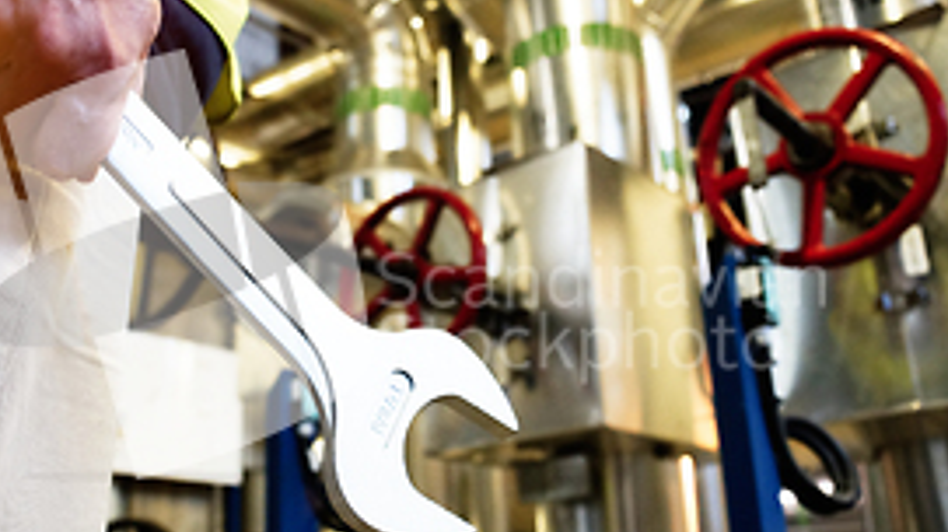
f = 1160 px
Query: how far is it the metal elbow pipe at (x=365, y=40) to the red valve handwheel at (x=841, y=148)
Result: Approx. 5.1 feet.
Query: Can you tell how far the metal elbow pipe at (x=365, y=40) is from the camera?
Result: Approx. 9.9 feet.
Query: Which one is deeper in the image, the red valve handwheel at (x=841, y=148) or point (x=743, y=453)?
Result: The red valve handwheel at (x=841, y=148).
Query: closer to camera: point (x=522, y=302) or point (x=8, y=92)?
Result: Point (x=8, y=92).
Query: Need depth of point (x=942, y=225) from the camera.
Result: Approx. 5.7 feet.
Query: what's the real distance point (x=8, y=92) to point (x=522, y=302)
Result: Approx. 4.3 feet.
